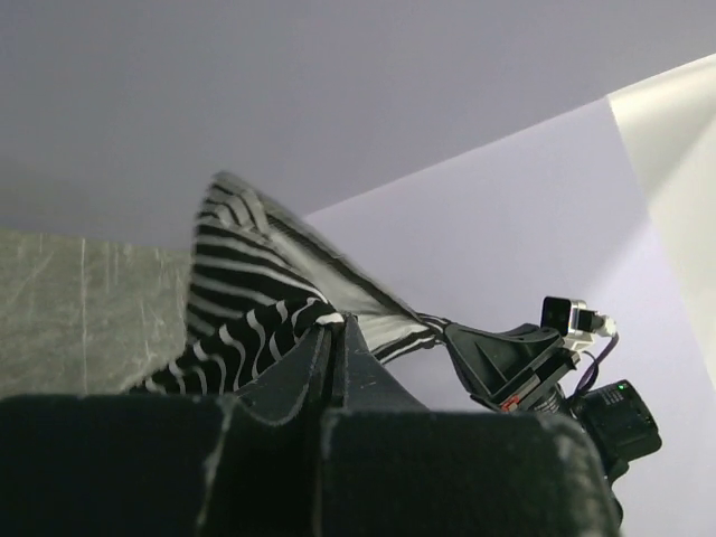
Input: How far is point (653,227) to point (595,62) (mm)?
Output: 335 millimeters
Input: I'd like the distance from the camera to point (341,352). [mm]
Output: 106 millimeters
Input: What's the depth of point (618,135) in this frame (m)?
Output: 0.802 meters
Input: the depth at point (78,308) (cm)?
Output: 60.8 centimeters
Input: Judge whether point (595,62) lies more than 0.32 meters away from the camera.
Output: Yep
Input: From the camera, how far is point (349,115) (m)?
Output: 0.561 meters
